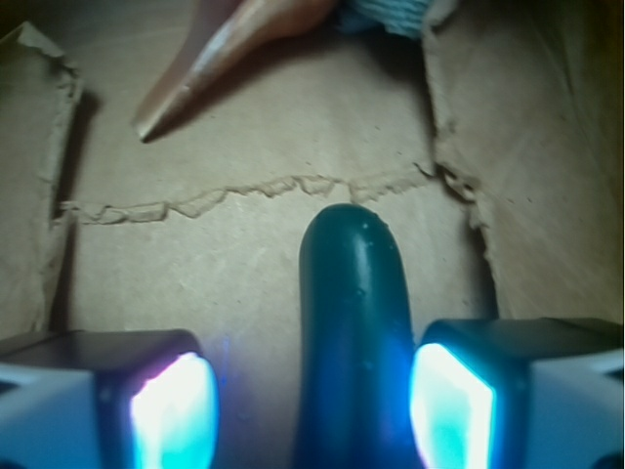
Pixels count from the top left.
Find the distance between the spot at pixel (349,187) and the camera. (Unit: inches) 3.4 in
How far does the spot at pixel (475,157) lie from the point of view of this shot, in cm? 8.5 cm
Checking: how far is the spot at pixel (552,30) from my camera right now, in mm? 91 mm
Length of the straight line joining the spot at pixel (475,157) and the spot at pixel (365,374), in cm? 6.3 cm
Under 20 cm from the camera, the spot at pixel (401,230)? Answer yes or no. yes
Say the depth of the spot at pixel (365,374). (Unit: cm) 7.1 cm
